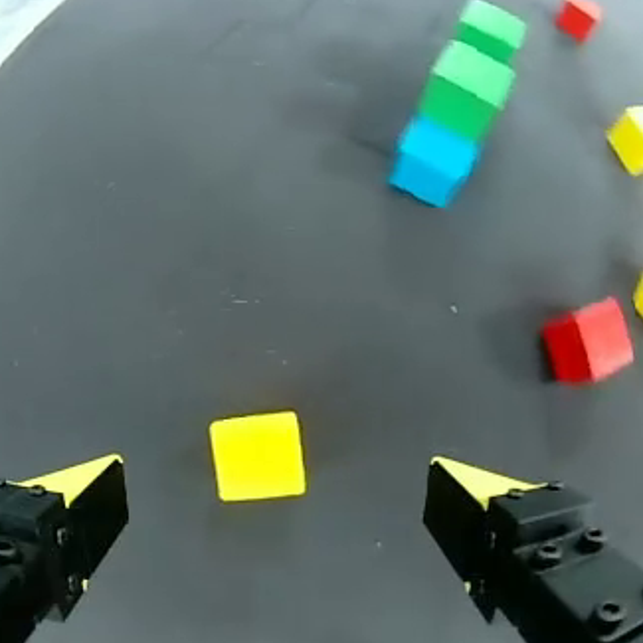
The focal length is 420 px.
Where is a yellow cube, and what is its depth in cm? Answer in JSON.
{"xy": [258, 452], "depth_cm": 14.5}
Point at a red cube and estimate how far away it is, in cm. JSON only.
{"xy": [586, 341], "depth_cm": 14.4}
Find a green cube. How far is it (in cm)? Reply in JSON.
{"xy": [467, 86], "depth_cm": 13.9}
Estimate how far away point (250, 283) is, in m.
0.189
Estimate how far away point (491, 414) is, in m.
0.168
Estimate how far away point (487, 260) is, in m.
0.183
